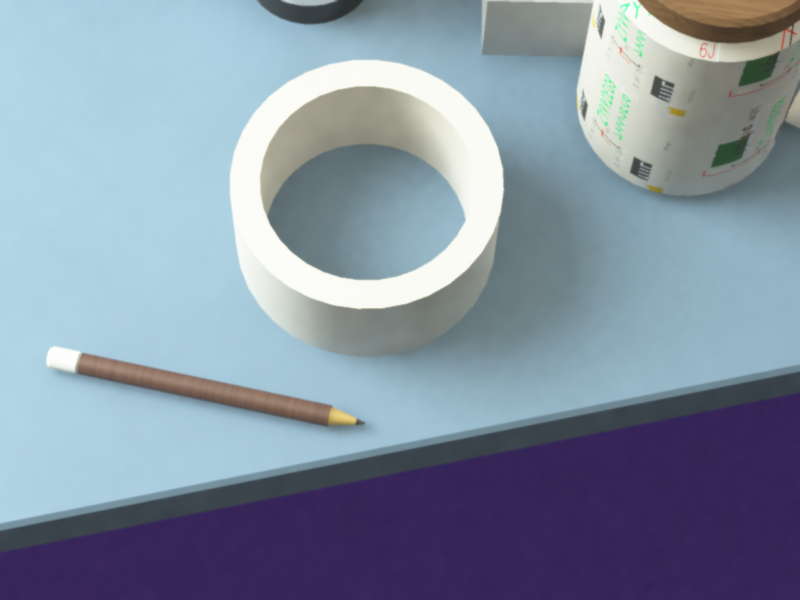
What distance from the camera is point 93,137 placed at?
86.8cm

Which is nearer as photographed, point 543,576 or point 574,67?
point 574,67

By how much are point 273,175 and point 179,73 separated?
6.6 centimetres

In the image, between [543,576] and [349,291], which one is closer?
[349,291]

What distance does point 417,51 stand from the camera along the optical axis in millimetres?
884

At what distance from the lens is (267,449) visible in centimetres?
82.2

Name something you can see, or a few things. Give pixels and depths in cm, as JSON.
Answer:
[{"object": "pen", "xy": [198, 388], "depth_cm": 82.2}]

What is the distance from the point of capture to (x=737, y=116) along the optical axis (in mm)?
798

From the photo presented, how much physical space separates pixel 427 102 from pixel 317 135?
0.05 m

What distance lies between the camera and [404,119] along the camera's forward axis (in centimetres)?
84.3

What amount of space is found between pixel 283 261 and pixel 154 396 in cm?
7.5

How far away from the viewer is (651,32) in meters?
0.76

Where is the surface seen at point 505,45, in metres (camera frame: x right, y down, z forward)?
(0.040, -0.097, 0.876)

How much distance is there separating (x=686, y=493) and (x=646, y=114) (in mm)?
764

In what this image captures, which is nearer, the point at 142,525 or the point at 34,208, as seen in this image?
the point at 34,208

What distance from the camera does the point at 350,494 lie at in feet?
5.03

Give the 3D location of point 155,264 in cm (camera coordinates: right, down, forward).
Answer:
(-9.1, -1.3, 84.9)

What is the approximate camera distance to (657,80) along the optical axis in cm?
78.1
